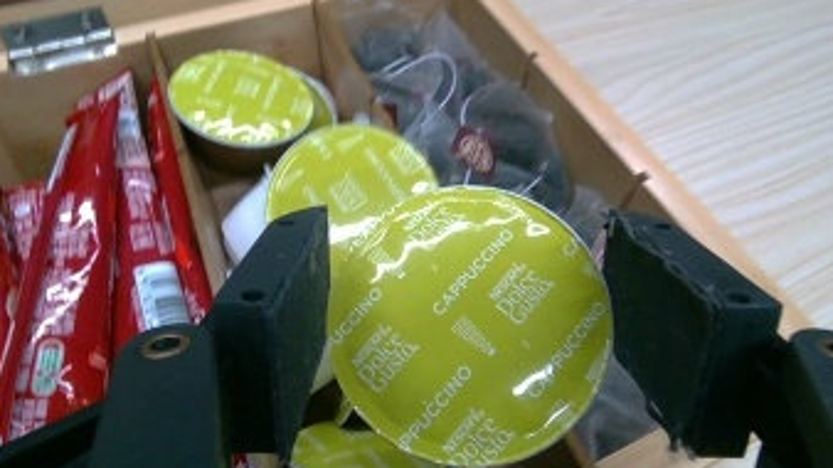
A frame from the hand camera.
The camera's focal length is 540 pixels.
How broad is the green-lidded coffee capsule? Report lengths in cm. Tell me briefly.
Maybe 4.5 centimetres.

Need depth of the green-lidded coffee capsule from the camera. Report lengths in cm. Tell me briefly.
It's about 8.4 centimetres away.

